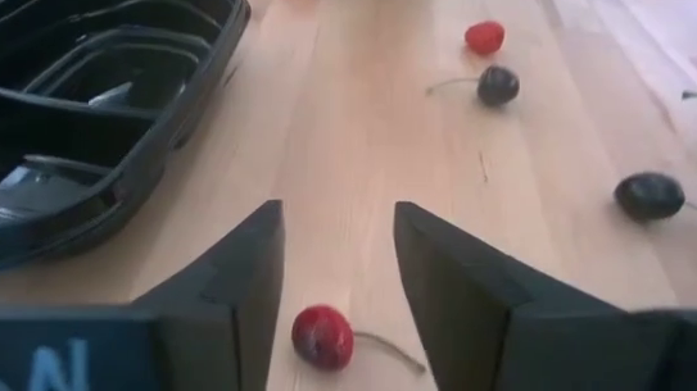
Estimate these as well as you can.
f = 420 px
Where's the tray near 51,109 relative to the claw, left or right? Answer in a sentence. To reach the tray near 51,109, the hand has to go left.
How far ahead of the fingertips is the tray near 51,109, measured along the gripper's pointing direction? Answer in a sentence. To be level with the tray near 51,109, the gripper must still advance 10.8 centimetres.
